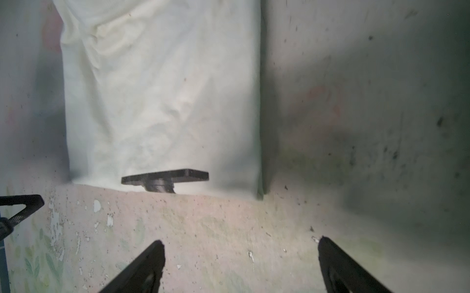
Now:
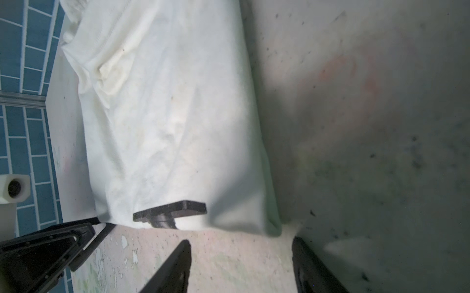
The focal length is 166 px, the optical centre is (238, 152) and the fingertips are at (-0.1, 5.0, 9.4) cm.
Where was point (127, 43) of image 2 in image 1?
[136, 10]
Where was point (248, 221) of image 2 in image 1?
[243, 188]
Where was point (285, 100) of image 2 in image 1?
[281, 105]
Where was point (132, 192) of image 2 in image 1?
[121, 157]
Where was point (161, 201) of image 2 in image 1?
[161, 168]
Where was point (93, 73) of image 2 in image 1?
[88, 28]
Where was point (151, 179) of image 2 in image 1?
[150, 147]
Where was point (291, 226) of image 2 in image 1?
[269, 196]
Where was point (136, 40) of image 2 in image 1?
[147, 10]
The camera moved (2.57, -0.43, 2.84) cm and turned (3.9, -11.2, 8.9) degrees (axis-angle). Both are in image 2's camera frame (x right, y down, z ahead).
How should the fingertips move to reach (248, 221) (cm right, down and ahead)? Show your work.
In image 1: (243, 188)
Lens distortion: small
Without the rotation = (243, 188) rotated by (-3.9, 11.2, -8.9) degrees = (283, 197)
Parallax in x = 283 - 248 = 35 px
Pixels from centre = 283 - 238 = 45 px
Depth = (focal length * move right - pixels from centre * move ahead) / parallax = (166 * 2.57 - 45 * 2.84) / 35 = (426.62 - 127.8) / 35 = 298.82 / 35 = 8.5 cm
Right of the camera = (x - centre x) * depth / focal length = (248 - 238) * 8.5 / 166 = 0.5 cm
Down from the camera = (y - centre y) * depth / focal length = (221 - 152) * 8.5 / 166 = 3.5 cm
From the fingertips = (right, down, depth) - fingertips = (0.5, 3.5, 8.5) - (-0.1, 5.0, 9.4) = (0.6, -1.5, -0.9) cm
Between the fingers? no
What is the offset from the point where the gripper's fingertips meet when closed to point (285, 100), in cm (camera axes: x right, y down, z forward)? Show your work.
In image 1: (281, 105)
Lens distortion: small
Without the rotation = (281, 105) rotated by (-3.9, 11.2, -8.9) degrees = (309, 105)
Parallax in x = 309 - 285 = 24 px
Pixels from centre = 309 - 238 = 71 px
Depth = (focal length * move right - pixels from centre * move ahead) / parallax = (166 * 2.57 - 71 * 2.84) / 24 = (426.62 - 201.64) / 24 = 224.98 / 24 = 9.4 cm
Right of the camera = (x - centre x) * depth / focal length = (285 - 238) * 9.4 / 166 = 2.7 cm
Down from the camera = (y - centre y) * depth / focal length = (100 - 152) * 9.4 / 166 = -2.9 cm
From the fingertips = (right, down, depth) - fingertips = (2.7, -2.9, 9.4) - (-0.1, 5.0, 9.4) = (2.8, -7.9, 0.0) cm
Between the fingers? no
